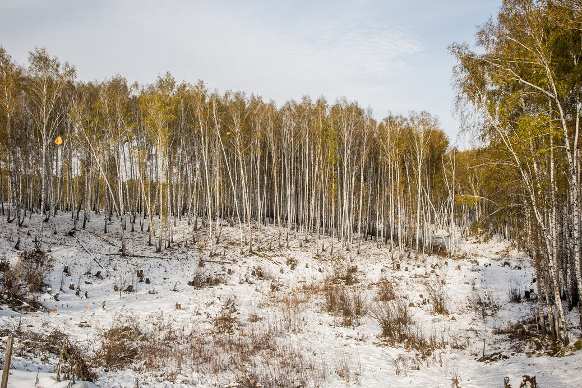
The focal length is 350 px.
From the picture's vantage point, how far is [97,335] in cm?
1082

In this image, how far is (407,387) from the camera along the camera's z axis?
9440 mm

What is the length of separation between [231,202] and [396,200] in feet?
57.1

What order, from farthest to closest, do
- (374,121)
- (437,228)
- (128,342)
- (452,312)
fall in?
1. (437,228)
2. (374,121)
3. (452,312)
4. (128,342)

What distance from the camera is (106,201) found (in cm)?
3052

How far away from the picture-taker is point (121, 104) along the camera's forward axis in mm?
27114

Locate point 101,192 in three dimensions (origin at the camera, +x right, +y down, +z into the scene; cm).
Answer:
(-2726, -17, 5093)

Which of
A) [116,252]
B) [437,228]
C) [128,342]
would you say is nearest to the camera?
[128,342]

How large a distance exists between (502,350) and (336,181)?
2221cm

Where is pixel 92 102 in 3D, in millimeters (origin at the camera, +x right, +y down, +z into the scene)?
(-16445, -7572, 29500)

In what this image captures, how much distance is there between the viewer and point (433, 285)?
20018 millimetres

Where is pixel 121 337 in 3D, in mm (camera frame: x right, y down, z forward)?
(-5160, 4382, 10720)

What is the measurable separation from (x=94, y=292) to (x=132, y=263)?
4909mm

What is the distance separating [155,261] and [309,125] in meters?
17.3

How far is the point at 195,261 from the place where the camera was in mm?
22907

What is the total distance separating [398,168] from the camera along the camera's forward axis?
28.7m

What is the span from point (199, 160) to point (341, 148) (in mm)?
12757

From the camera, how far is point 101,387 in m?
6.49

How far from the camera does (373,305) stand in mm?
16720

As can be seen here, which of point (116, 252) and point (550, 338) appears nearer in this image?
point (550, 338)

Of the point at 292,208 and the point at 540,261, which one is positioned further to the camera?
the point at 292,208

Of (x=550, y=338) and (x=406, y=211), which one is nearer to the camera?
(x=550, y=338)

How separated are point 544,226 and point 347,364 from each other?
7.43 m
